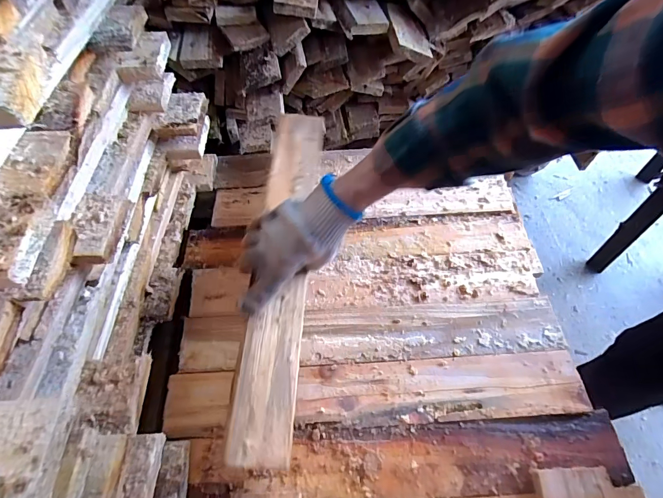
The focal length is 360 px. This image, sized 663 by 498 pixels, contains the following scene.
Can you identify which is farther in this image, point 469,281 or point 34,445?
point 469,281

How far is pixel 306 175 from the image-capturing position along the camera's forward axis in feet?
1.777

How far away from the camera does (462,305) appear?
0.492m

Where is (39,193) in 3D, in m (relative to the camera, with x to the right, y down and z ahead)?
(-0.225, -0.042, 0.280)

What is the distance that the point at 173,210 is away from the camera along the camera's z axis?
21.67 inches

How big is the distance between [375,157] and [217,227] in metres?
0.295

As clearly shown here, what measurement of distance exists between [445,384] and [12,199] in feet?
1.512

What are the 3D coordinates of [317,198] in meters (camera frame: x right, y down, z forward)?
(-0.016, -0.056, 0.403)

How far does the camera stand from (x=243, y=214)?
1.880 ft

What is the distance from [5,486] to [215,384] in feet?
0.780

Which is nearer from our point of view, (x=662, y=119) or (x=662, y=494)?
(x=662, y=119)

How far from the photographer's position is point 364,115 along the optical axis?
89.5cm

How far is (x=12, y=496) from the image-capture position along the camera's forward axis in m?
0.215

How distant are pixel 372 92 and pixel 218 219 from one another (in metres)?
0.472

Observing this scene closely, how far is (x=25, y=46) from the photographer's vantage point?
0.254m

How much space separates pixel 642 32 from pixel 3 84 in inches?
15.63

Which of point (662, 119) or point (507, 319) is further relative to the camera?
point (507, 319)

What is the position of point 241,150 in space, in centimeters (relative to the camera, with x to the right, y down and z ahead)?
(-20.2, -22.2, 81.8)

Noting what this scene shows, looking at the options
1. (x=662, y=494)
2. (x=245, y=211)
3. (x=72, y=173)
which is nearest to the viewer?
(x=72, y=173)

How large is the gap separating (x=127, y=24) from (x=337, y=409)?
1.655 ft

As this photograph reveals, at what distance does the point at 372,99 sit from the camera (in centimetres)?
89.8

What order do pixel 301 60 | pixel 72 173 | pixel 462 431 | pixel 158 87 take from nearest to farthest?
pixel 72 173 < pixel 462 431 < pixel 158 87 < pixel 301 60

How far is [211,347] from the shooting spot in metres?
0.473
